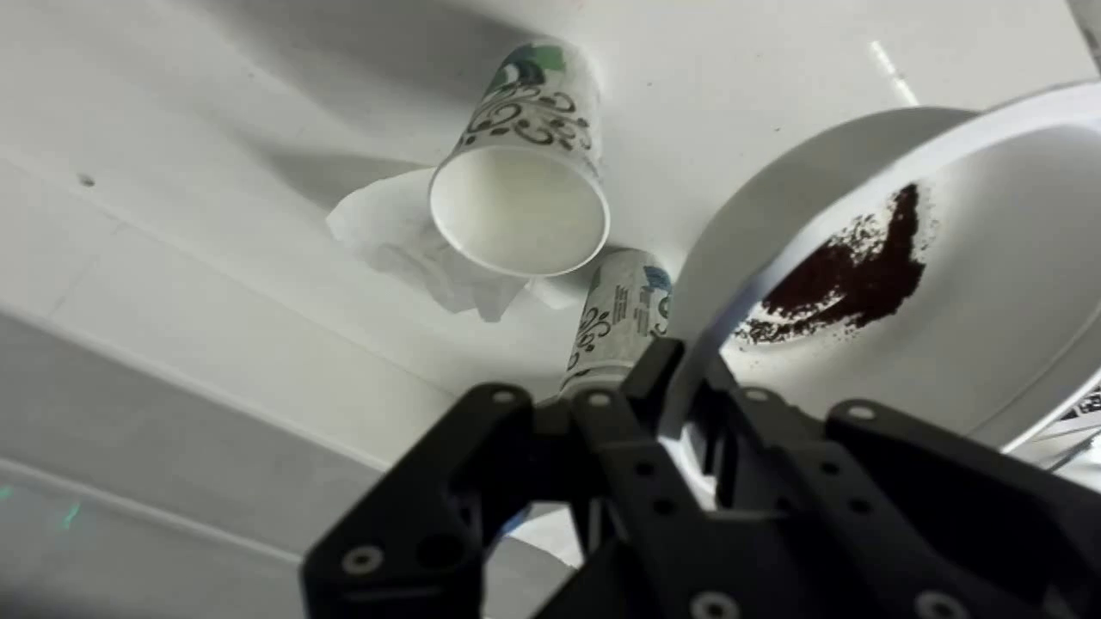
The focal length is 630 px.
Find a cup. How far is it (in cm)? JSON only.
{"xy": [518, 205], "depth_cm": 34.1}
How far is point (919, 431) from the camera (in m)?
0.116
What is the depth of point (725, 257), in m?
0.149
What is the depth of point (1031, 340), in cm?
19.3
